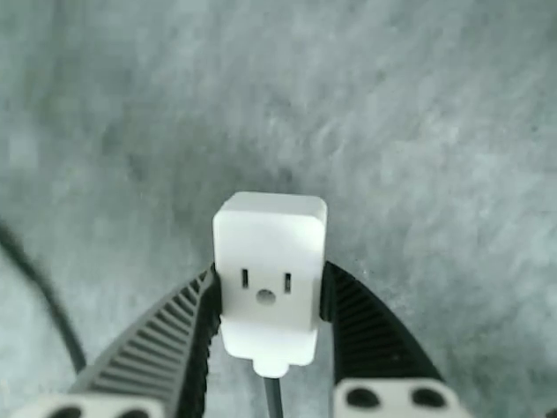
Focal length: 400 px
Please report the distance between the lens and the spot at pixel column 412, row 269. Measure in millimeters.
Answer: 150
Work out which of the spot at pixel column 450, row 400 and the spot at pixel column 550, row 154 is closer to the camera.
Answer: spot at pixel column 450, row 400
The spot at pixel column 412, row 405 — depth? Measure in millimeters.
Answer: 72
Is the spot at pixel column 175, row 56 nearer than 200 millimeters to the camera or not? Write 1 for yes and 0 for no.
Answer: 1
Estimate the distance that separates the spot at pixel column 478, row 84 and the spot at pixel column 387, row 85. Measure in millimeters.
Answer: 27
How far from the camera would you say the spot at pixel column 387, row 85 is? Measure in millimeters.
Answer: 124
